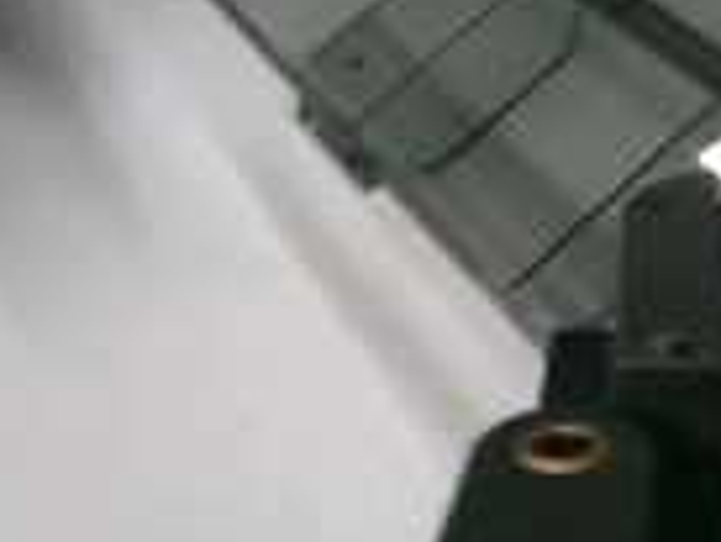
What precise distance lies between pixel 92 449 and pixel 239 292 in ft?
0.14

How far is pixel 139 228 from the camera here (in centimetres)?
29.5

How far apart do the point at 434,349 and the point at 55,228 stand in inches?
4.80

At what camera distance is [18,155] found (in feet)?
1.10

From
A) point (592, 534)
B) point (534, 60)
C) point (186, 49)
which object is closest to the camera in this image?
point (592, 534)

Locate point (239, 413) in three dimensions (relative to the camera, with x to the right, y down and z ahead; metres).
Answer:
(-0.023, 0.029, 0.249)

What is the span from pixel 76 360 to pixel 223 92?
0.08 m

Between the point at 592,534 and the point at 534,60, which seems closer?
the point at 592,534

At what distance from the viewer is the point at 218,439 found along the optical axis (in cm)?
24.9

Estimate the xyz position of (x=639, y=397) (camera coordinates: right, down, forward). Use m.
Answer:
(0.018, 0.008, 0.073)

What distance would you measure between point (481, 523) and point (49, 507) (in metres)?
0.21

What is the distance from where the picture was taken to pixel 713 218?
92mm

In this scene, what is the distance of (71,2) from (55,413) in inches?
5.67

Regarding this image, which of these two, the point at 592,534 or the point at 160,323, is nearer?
the point at 592,534

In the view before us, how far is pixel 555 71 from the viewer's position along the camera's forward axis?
250 millimetres

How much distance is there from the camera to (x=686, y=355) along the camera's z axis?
0.242 ft

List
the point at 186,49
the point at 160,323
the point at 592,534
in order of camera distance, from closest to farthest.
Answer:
the point at 592,534 → the point at 160,323 → the point at 186,49

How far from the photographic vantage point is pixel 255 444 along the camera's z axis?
243mm

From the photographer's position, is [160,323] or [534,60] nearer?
[534,60]

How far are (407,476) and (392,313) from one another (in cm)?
3.7

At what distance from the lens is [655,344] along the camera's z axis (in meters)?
0.07

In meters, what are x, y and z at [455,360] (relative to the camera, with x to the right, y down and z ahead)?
(0.019, 0.017, 0.228)

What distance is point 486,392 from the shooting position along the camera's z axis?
0.22 meters
